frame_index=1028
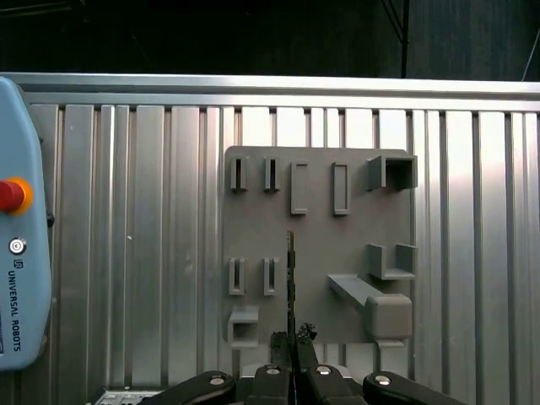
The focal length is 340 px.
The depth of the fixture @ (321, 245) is 0.368 m.
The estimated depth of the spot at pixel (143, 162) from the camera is 0.371 m.
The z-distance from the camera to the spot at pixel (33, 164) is 0.327 m.
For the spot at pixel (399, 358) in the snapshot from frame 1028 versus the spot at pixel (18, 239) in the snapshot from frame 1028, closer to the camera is the spot at pixel (18, 239) in the snapshot from frame 1028.
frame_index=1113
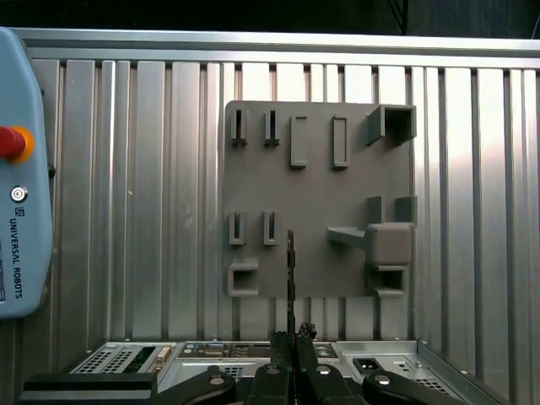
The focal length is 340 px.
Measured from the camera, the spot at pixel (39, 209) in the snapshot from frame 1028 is 0.329 m away.
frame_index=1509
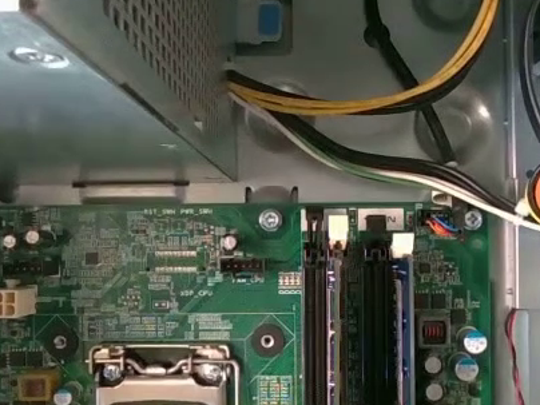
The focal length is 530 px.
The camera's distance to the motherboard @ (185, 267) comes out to 0.193 m.
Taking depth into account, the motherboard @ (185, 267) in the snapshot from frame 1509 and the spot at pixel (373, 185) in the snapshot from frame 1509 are 0.075 m apart.
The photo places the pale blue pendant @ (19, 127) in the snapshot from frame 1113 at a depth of 0.327 m.
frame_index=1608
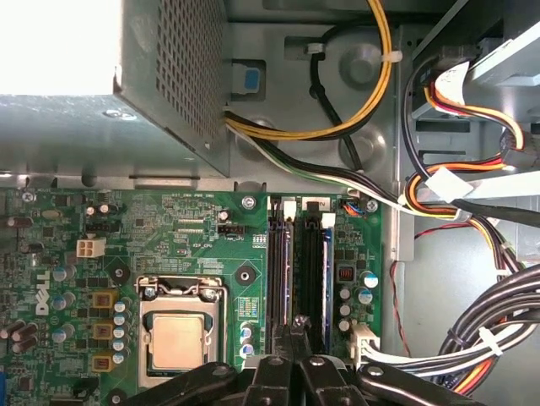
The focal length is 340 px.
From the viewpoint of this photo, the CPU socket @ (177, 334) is 0.192 m away.
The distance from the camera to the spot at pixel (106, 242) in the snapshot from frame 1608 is 0.199 m.
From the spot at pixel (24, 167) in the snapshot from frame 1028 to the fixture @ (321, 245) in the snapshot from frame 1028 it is 0.312 m.
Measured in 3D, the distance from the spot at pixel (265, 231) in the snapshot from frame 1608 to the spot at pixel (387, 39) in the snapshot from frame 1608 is 0.116 m.
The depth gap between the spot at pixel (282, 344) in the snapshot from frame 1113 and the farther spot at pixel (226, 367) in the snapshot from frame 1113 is 0.154 m.
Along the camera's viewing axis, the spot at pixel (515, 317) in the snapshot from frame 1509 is 0.192 m out.
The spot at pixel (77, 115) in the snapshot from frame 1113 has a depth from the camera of 0.369 m.
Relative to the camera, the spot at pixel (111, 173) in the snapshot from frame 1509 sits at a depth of 0.177 m.
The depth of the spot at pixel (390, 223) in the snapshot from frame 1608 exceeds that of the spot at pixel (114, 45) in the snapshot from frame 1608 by 0.149 m.
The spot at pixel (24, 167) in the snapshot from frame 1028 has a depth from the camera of 0.326 m.
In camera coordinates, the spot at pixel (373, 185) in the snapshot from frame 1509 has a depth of 0.196 m.
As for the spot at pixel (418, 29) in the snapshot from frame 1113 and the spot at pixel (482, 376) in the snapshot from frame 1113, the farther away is the spot at pixel (418, 29) in the snapshot from frame 1113.
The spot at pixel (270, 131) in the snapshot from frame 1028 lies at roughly 0.378 m from the camera.
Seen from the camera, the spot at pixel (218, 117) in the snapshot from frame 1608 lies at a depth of 0.164 m.
